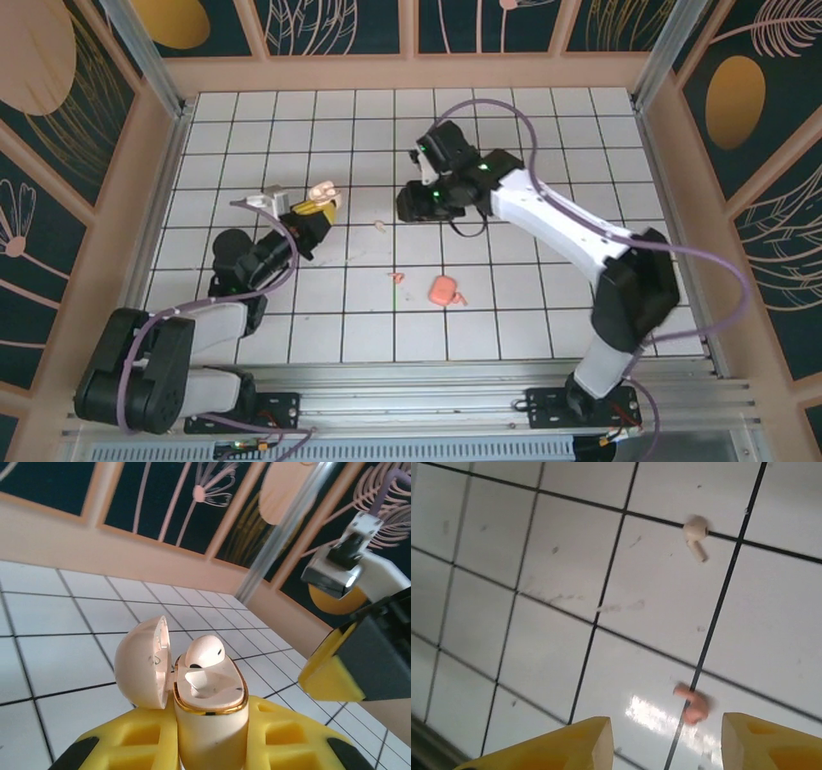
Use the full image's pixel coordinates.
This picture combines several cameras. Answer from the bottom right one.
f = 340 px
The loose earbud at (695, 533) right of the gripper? Yes.
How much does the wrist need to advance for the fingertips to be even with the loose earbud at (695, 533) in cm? 18.0 cm.
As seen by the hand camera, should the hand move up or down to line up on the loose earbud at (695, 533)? Up.
